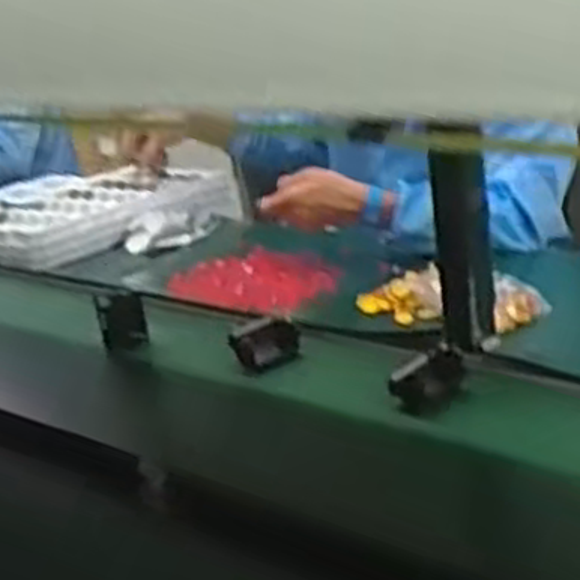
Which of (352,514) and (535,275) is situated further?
(535,275)

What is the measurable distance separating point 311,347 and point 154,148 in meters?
0.633

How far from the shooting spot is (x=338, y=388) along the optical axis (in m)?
1.165

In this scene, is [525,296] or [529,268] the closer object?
[525,296]

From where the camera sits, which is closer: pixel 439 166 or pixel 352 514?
pixel 439 166

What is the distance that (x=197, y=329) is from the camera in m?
1.240

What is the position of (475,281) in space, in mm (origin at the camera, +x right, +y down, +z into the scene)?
(184, -8, 1030)

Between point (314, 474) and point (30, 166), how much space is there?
119.1 centimetres

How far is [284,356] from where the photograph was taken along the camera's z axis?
1156 millimetres

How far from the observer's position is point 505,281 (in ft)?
3.725

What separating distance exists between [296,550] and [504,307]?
1.141 feet

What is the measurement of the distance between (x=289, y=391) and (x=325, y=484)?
0.113 m

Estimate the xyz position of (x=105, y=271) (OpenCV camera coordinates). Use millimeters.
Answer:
(-271, -26, 1574)

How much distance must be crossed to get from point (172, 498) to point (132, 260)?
65.5 centimetres

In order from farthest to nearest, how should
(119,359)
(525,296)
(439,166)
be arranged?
1. (119,359)
2. (525,296)
3. (439,166)

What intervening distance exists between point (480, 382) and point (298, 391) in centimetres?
24.4

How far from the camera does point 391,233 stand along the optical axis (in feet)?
4.488

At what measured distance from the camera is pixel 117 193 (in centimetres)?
172.9

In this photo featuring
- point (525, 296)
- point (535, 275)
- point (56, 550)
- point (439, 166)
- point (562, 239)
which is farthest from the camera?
point (562, 239)

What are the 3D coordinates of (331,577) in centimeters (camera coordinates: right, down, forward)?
(4.6, 32.4, 115.8)

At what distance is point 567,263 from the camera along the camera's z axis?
1.452 m

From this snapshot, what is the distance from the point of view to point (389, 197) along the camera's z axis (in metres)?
1.382

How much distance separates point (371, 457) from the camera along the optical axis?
1164 millimetres
